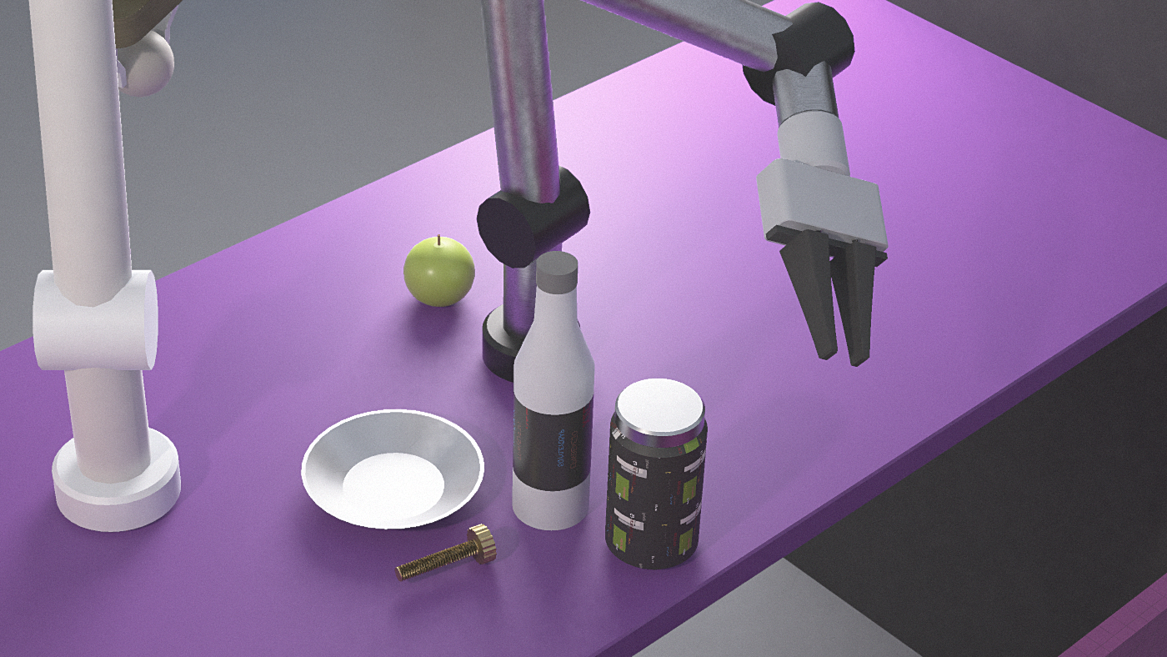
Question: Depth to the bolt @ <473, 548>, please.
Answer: 5.5 ft

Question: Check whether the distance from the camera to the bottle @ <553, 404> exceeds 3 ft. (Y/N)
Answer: Y

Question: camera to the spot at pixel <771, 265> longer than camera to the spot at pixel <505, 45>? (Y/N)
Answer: Y

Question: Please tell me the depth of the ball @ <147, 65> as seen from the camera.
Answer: 5.9 ft

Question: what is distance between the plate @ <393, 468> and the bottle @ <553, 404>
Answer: 0.6 ft

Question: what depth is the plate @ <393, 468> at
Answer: 5.8 ft

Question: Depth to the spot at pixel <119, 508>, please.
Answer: 5.5 ft

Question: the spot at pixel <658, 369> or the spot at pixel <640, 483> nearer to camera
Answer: the spot at pixel <640, 483>

